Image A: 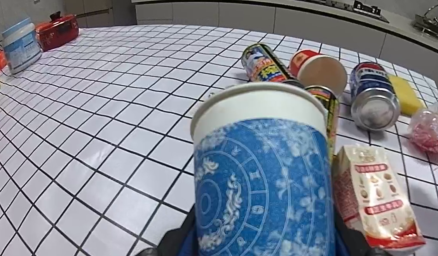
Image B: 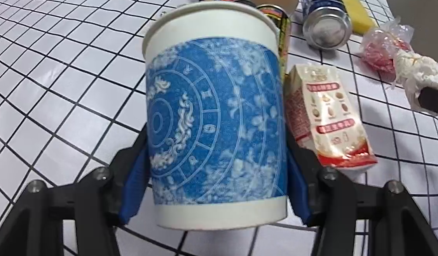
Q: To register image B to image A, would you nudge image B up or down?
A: down
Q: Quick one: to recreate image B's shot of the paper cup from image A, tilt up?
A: no
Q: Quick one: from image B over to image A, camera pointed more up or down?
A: up
